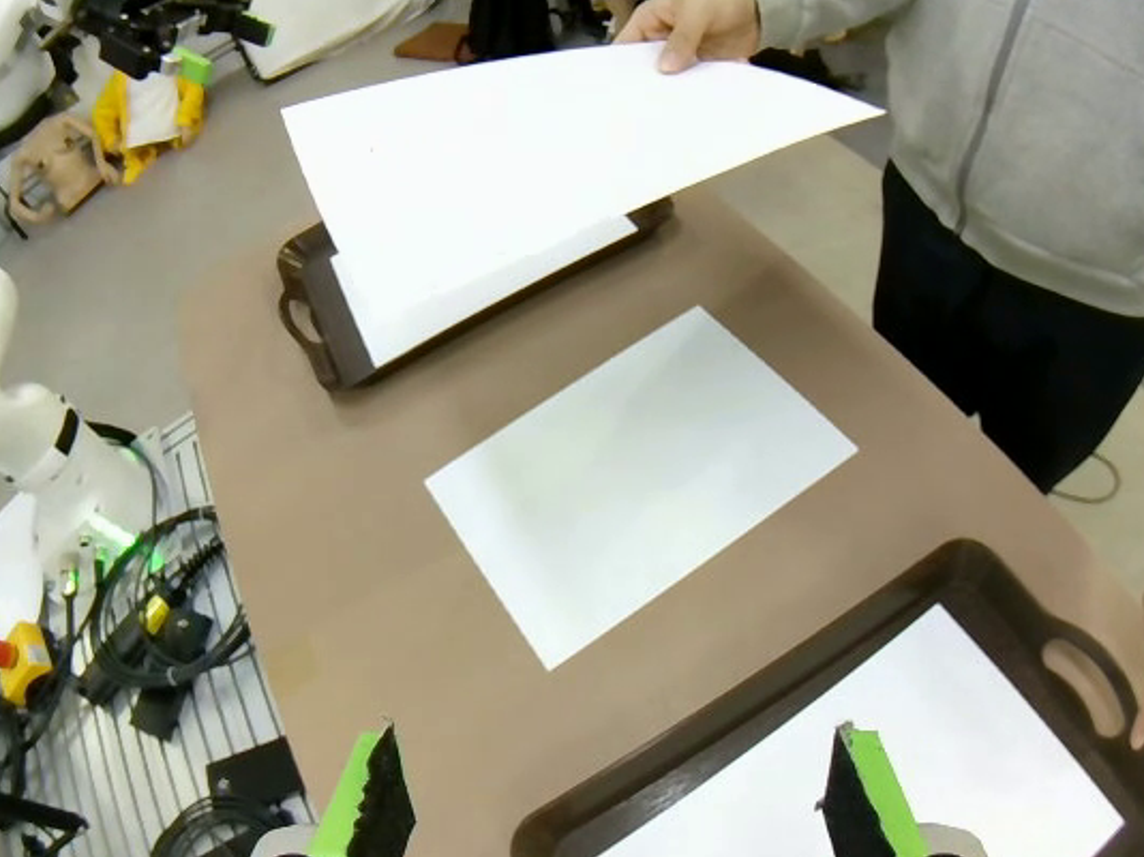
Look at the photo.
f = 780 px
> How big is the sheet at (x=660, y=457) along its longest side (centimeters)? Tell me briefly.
Lengthwise, the sheet at (x=660, y=457) comes in at around 29.5 centimeters.
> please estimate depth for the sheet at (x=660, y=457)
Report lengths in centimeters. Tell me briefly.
From the lens, the sheet at (x=660, y=457) is about 62.2 centimeters away.
